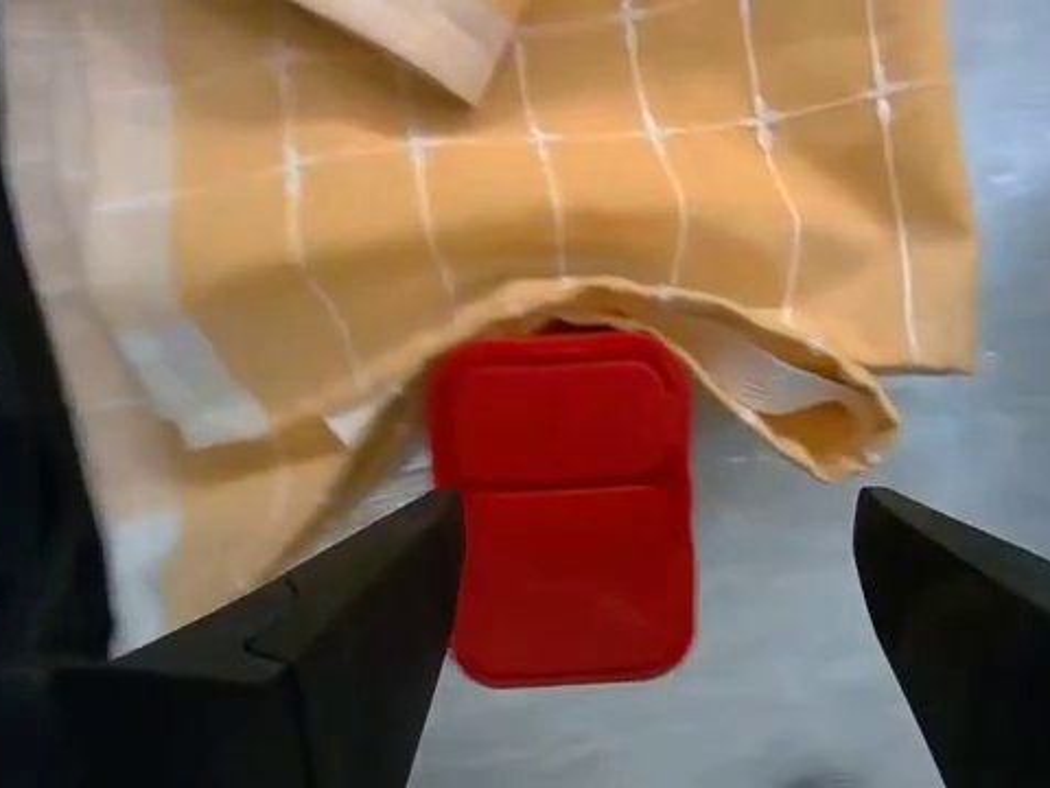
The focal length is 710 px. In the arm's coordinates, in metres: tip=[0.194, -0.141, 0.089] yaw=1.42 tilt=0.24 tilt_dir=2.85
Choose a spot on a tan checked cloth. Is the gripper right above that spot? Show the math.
Tan checked cloth: at (554, 198)
Going straight down, the gripper lands at: (657, 501)
Error right in the picture ≈ -0.020 m
Error up in the picture ≈ 0.062 m
Picture right, in the arm's axes = (cos(yaw), sin(yaw)) = (cos(1.42), sin(1.42)) = (0.150, 0.989)
Picture up, in the arm's axes = (-sin(yaw), cos(yaw)) = (-0.989, 0.150)
Move = error right × picture right + error up × picture up = -0.020 × (0.150, 0.989) + 0.062 × (-0.989, 0.150) = (-0.064, -0.010) m
New position = tip + move = (0.194, -0.141) + (-0.064, -0.010) = (0.130, -0.151) m
Distance to move = √((-0.064)² + (-0.010)²) = 0.065 m
Lined up (within 0.02 m)? 0.065 ≥ 0.02, so no
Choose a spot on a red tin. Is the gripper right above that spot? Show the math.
Red tin: at (565, 515)
Going straight down, the gripper lands at: (657, 501)
Error right in the picture ≈ -0.016 m
Error up in the picture ≈ -0.002 m
Picture right, in the arm's axes = (cos(yaw), sin(yaw)) = (cos(1.42), sin(1.42)) = (0.150, 0.989)
Picture up, in the arm's axes = (-sin(yaw), cos(yaw)) = (-0.989, 0.150)
Move = error right × picture right + error up × picture up = -0.016 × (0.150, 0.989) + (-0.002) × (-0.989, 0.150) = (0.000, -0.016) m
New position = tip + move = (0.194, -0.141) + (0.000, -0.016) = (0.194, -0.157) m
Distance to move = √(0.000² + (-0.016)²) = 0.016 m
Lined up (within 0.02 m)? 0.016 < 0.02, so yes
